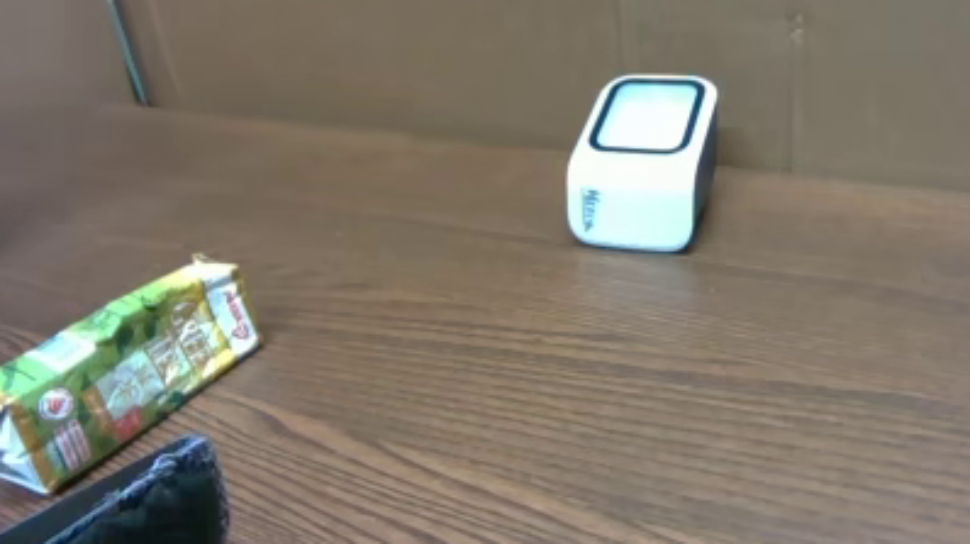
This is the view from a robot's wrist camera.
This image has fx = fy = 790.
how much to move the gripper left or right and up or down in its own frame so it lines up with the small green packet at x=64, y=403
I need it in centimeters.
25.1 centimeters to the left / 16.9 centimeters down
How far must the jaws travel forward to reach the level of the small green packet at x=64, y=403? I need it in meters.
0.217 meters
